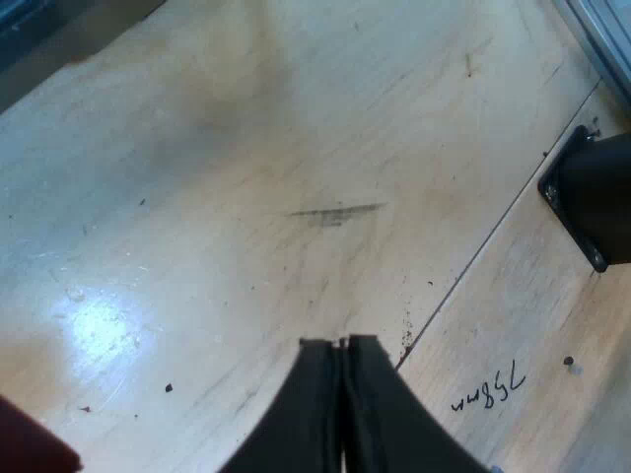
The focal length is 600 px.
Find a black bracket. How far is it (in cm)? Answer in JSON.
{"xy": [592, 193], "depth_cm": 43.0}
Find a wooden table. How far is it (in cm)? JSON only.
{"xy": [246, 148], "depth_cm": 33.5}
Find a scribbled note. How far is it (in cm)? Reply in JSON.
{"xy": [489, 390], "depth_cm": 40.5}
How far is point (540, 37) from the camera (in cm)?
47.4
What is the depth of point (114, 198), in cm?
29.5
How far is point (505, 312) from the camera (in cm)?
42.1
